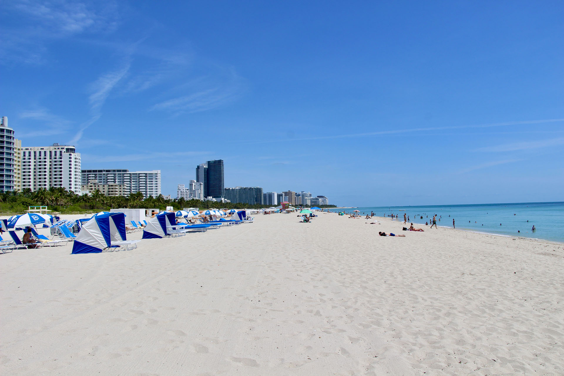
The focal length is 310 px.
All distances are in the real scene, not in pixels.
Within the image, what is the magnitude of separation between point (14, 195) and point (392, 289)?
87.5 meters

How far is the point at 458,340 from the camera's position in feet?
13.3

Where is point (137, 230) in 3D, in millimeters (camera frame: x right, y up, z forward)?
(-11135, -3251, 23828)

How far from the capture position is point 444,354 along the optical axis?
3680 millimetres

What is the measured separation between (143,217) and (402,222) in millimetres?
31602

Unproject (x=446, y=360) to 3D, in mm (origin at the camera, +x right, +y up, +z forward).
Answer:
(1882, -1977, 3545)

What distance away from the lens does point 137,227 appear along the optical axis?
24.6 metres

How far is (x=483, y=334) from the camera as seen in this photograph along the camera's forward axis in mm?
4281

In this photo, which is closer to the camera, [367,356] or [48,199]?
[367,356]

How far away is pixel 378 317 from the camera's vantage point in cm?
483

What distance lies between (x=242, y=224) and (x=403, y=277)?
2530 centimetres

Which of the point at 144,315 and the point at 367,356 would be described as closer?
the point at 367,356

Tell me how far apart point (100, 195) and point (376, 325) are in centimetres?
7772

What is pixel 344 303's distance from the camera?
5.44 metres

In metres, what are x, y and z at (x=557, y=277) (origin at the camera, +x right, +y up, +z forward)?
(7.10, -2.30, 7.96)

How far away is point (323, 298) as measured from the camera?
571 cm

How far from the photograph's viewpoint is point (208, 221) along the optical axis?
3444 centimetres

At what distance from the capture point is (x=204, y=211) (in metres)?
39.9

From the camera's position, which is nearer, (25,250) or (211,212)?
(25,250)

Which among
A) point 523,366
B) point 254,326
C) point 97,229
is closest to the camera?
point 523,366

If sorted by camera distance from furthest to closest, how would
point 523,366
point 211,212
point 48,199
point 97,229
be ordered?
point 48,199, point 211,212, point 97,229, point 523,366

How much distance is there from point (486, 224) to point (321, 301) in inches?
1585

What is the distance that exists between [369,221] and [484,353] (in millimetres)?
35718
